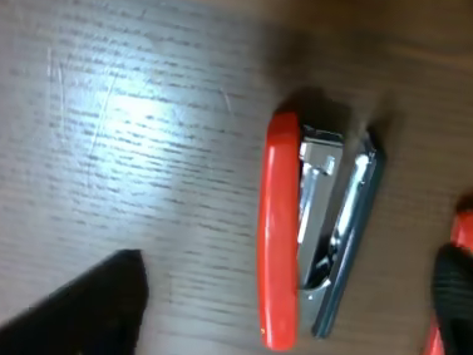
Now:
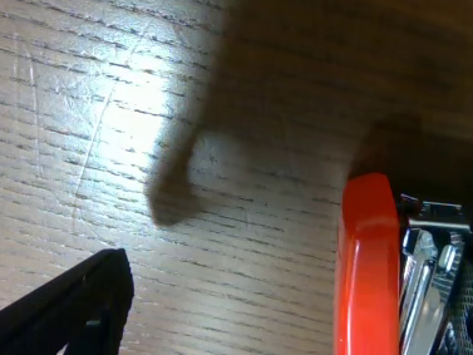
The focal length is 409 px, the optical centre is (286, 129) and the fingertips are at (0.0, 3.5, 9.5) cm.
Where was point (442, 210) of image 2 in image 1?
[328, 135]
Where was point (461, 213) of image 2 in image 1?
[340, 139]
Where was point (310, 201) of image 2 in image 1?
[248, 149]
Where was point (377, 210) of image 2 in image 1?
[284, 129]
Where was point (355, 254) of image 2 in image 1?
[271, 159]
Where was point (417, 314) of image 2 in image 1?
[310, 201]
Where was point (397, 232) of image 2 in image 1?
[296, 143]
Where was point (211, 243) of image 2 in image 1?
[185, 185]
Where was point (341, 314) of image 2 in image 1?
[262, 202]
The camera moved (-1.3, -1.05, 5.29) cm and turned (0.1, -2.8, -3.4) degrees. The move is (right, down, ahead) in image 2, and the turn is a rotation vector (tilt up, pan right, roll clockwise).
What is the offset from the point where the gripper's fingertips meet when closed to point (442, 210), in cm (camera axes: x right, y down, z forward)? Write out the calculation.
Same point in image 1: (328, 135)
Lens distortion: small
With the camera's turn undone = (328, 135) rotated by (-0.1, 2.8, 3.4) degrees = (348, 139)
Disparity in x = 348 - 442 = -94 px
Pixels from centre = 348 - 286 = 62 px
Depth = (focal length * move right - pixels from centre * move ahead) / disparity = (409 * (-1.3) - 62 * 5.29) / (-94) = (-531.7 - 327.98) / (-94) = -859.68 / (-94) = 9.1 cm
Right of the camera = (x - centre x) * depth / focal length = (442 - 286) * 9.1 / 409 = 3.5 cm
Down from the camera = (y - centre y) * depth / focal length = (210 - 129) * 9.1 / 409 = 1.8 cm
From the fingertips = (right, down, depth) - fingertips = (3.5, 1.8, 9.1) - (0.0, 3.5, 9.5) = (3.5, -1.7, -0.4) cm
Is that point where the fingertips would close? maybe
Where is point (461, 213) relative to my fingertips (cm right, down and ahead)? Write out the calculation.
Same point in image 1: (340, 139)
Lens distortion: small
With the camera's turn undone = (340, 139) rotated by (-0.1, 2.8, 3.4) degrees = (360, 144)
Disparity in x = 360 - 461 = -101 px
Pixels from centre = 360 - 286 = 74 px
Depth = (focal length * move right - pixels from centre * move ahead) / disparity = (409 * (-1.3) - 74 * 5.29) / (-101) = (-531.7 - 391.46) / (-101) = -923.16 / (-101) = 9.1 cm
Right of the camera = (x - centre x) * depth / focal length = (461 - 286) * 9.1 / 409 = 3.9 cm
Down from the camera = (y - centre y) * depth / focal length = (213 - 129) * 9.1 / 409 = 1.9 cm
From the fingertips = (right, down, depth) - fingertips = (3.9, 1.9, 9.1) - (0.0, 3.5, 9.5) = (3.9, -1.6, -0.4) cm
Is that point where the fingertips would close? maybe
